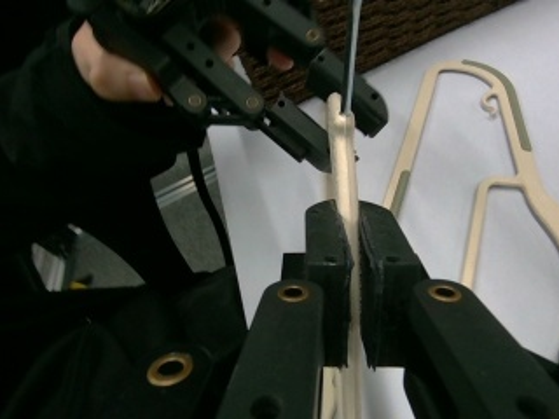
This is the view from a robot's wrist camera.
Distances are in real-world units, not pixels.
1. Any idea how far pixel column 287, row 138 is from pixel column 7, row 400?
10.9 inches
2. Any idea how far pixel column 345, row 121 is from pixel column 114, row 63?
3.8 inches
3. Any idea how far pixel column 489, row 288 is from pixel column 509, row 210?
2.1 inches
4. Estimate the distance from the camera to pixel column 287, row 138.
6.3 inches
